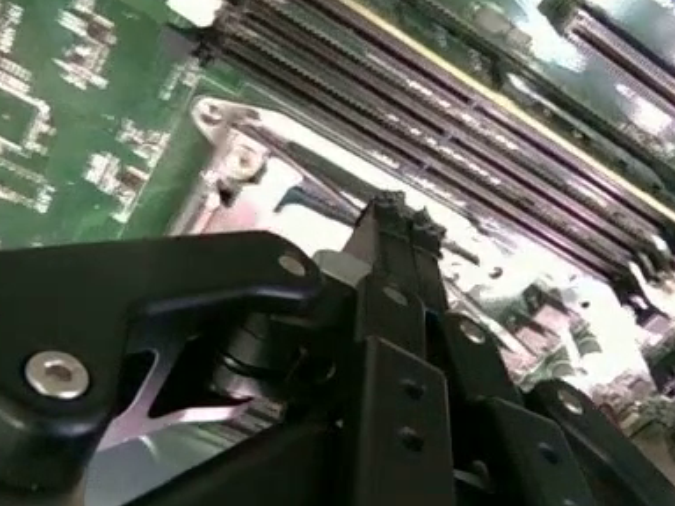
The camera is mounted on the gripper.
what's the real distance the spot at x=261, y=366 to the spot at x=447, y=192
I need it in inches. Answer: Roughly 3.9 in.
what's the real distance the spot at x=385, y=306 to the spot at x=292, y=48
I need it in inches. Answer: Roughly 3.2 in.
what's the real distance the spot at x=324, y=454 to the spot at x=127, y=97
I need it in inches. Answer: Roughly 5.0 in.
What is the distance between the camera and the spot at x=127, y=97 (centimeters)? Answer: That's 18.0 cm.
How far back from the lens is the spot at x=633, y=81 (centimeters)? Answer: I'd say 16.5 cm.
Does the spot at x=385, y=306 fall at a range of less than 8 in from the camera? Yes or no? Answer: Yes
